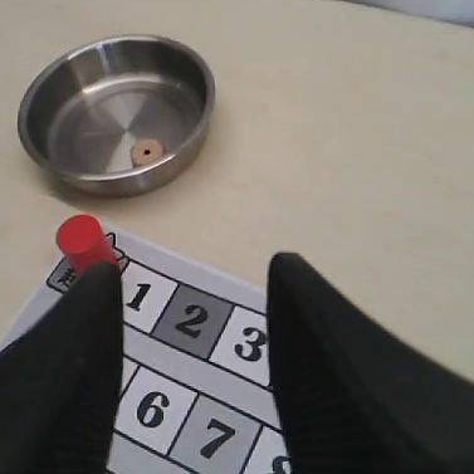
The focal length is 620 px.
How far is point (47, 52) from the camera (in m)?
0.682
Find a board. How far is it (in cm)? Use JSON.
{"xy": [198, 415], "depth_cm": 41.1}
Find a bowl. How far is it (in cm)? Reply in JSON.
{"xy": [113, 120], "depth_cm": 59.4}
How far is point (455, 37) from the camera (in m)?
0.598
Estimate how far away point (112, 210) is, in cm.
52.9
